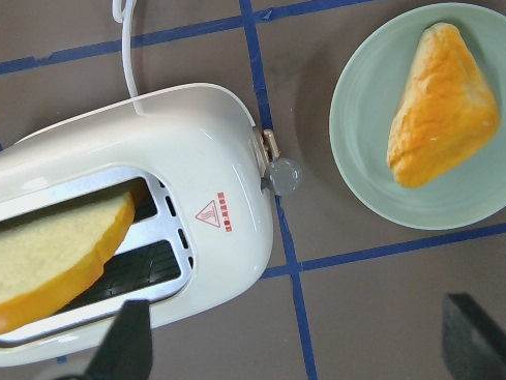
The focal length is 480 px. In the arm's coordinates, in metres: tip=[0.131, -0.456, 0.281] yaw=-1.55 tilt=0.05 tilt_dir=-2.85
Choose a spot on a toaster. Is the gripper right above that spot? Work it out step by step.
Toaster: pixel (197, 245)
Going straight down, the gripper lands at: (274, 191)
Gap right in the picture ≈ -0.048 m
Gap up in the picture ≈ -0.026 m
Picture right, in the arm's axes = (cos(yaw), sin(yaw)) = (cos(-1.55), sin(-1.55)) = (0.021, -1.000)
Picture up, in the arm's axes = (-sin(yaw), cos(yaw)) = (1.000, 0.021)
Move = gap right × picture right + gap up × picture up = -0.048 × (0.021, -1.000) + (-0.026) × (1.000, 0.021) = (-0.027, 0.047) m
Goal = tip + move = (0.131, -0.456) + (-0.027, 0.047) = (0.104, -0.409) m
Length of the move = √((-0.027)² + 0.047²) = 0.054 m
Lined up (within 0.02 m)? 0.054 ≥ 0.02, so no
